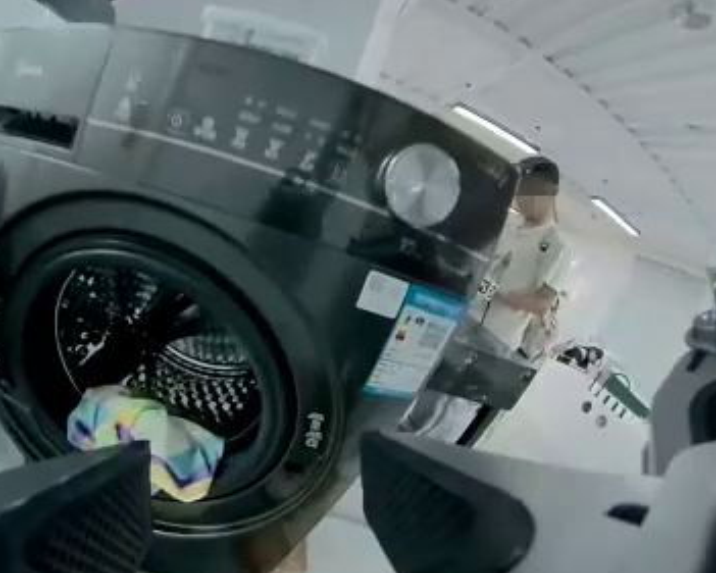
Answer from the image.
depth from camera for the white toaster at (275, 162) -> I can't see the white toaster here.
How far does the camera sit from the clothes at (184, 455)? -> Roughly 31.9 cm.
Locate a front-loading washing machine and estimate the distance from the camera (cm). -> (270, 166), 22.3 cm
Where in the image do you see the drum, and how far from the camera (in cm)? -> (158, 349), 65.0 cm
